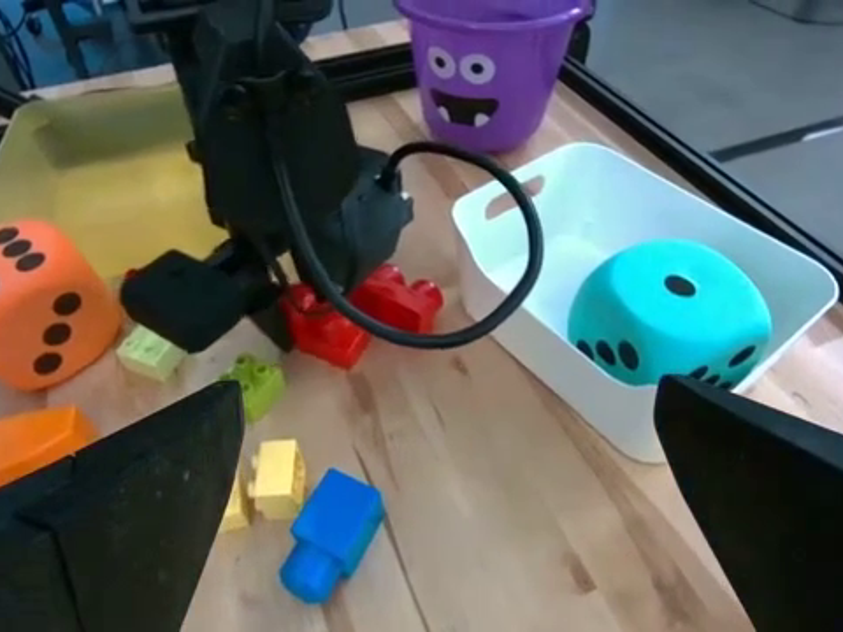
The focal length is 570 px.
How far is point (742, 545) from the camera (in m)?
0.085
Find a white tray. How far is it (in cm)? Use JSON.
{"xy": [610, 208], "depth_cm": 43.4}
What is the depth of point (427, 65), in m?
0.485
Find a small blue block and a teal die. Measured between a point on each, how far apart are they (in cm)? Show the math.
Small blue block: pixel (339, 517), depth ≈ 28.3 cm
Teal die: pixel (668, 315), depth ≈ 29.3 cm
Offset in the image plane ≈ 19.5 cm
Depth offset = 29.3 - 28.3 = 1.0 cm
Straight-line distance = √(offset in the image plane² + depth offset²) = √(19.5² + 1.0²) = 19.5 cm
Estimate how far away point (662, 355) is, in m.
0.289
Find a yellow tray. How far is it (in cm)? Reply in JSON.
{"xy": [93, 172], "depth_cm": 54.1}
